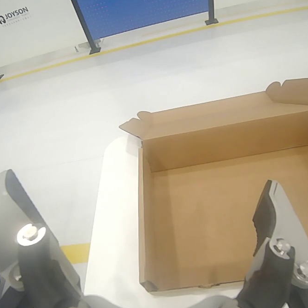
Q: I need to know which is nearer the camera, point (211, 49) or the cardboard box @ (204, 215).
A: cardboard box @ (204, 215)
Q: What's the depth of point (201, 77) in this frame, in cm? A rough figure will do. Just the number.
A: 202
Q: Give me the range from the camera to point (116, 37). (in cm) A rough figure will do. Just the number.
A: 305
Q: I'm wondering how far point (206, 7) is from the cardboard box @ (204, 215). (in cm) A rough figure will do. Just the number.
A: 307
